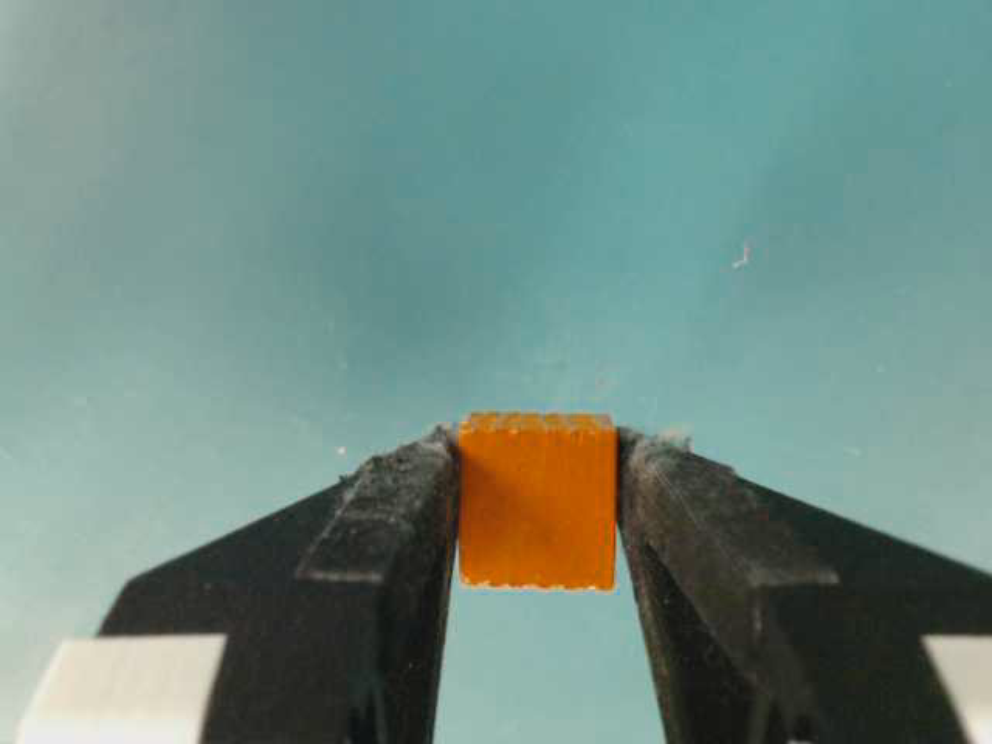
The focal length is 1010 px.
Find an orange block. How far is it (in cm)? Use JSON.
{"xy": [538, 473], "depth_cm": 14.3}
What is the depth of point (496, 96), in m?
0.23
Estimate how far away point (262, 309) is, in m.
0.24
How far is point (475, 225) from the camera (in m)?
0.24
